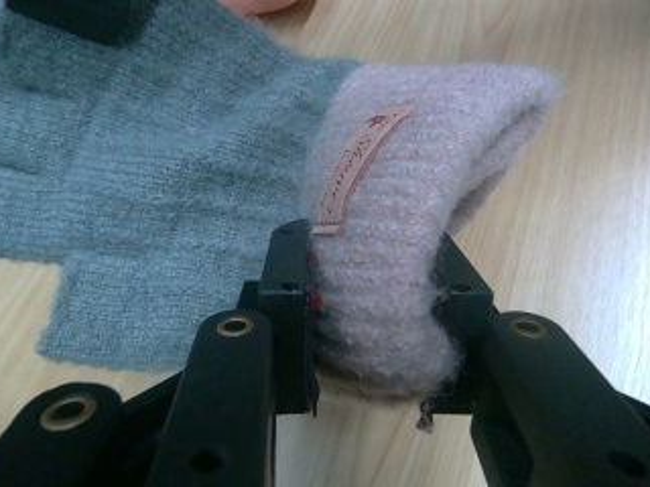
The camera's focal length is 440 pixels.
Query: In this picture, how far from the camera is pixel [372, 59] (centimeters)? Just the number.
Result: 25.3
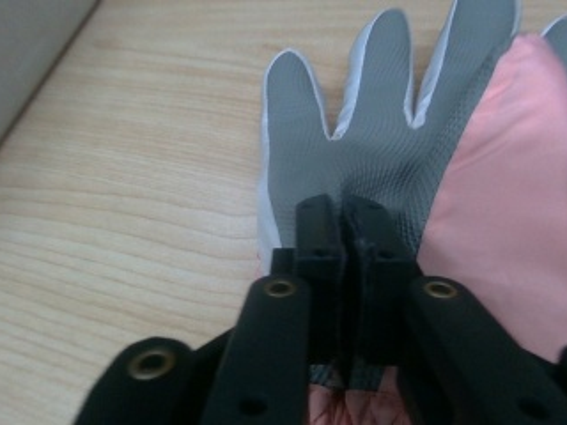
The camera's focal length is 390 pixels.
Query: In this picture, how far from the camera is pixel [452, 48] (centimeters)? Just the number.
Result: 13.5
